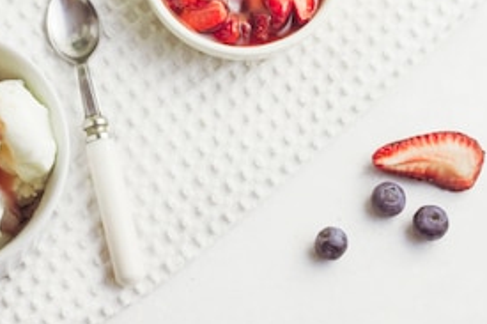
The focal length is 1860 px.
The strawberry half at x=434, y=158: how long, in cm? Reply in plain English.
The length of the strawberry half at x=434, y=158 is about 5.1 centimetres.
Quick check: width of the strawberry half at x=434, y=158, in cm? Reply in plain English.
To fit around the strawberry half at x=434, y=158, the fingers should spread 2.4 centimetres.
